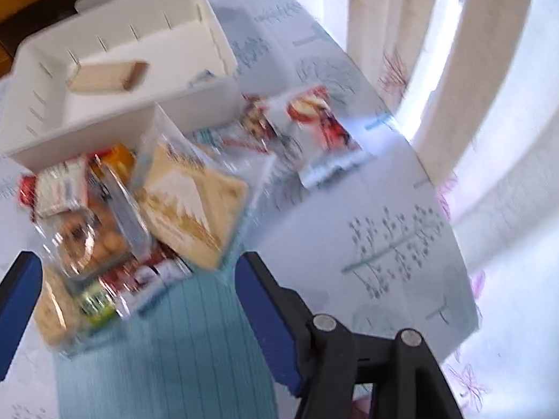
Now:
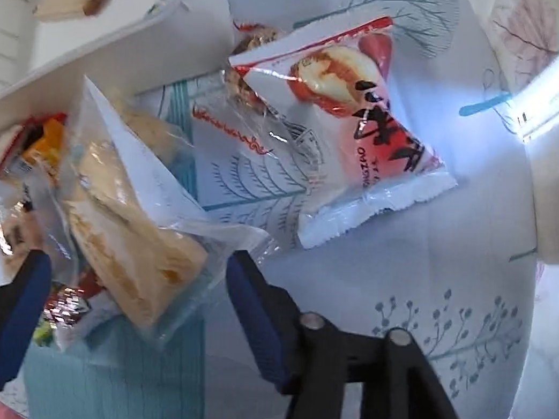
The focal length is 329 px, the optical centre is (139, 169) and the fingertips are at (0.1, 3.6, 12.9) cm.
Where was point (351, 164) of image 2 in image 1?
[320, 142]
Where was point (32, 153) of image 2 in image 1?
[103, 167]
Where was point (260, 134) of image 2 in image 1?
[266, 147]
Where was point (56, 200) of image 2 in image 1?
[127, 193]
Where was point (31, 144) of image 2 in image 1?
[102, 159]
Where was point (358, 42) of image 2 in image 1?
[313, 93]
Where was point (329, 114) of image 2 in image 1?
[306, 124]
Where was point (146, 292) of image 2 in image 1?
[216, 230]
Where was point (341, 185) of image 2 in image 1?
[315, 155]
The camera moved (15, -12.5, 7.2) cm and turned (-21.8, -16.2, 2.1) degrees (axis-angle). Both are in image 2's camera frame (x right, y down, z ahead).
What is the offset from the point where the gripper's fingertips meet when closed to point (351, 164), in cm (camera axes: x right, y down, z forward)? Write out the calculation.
Match in image 1: (320, 142)
Lens distortion: too large to triangulate
Estimated depth: about 12.3 cm
Right of the camera: about 9.3 cm
Down from the camera: about -0.2 cm
Offset = (right, down, depth) - fingertips = (9.3, -0.2, 12.3) - (0.1, 3.6, 12.9) = (9.2, -3.8, -0.6) cm
Is that point where the fingertips would close? no
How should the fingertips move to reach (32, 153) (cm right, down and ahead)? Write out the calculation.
Match in image 1: (103, 167)
Lens distortion: small
Corrected for the turn = (103, 167) rotated by (21.8, 16.2, -2.1) degrees = (196, 33)
Shift in x = 196 - 32 = 164 px
Pixels from centre = 196 - 139 = 57 px
Depth = (focal length * move right - pixels from centre * move ahead) / shift = (329 * 15 - 57 * 7.2) / 164 = (4935 - 410.4) / 164 = 4524.6 / 164 = 27.6 cm
Right of the camera: about -9.3 cm
Down from the camera: about -1.4 cm
Offset = (right, down, depth) - fingertips = (-9.3, -1.4, 27.6) - (0.1, 3.6, 12.9) = (-9.4, -5.0, 14.7) cm
Is that point where the fingertips would close? no
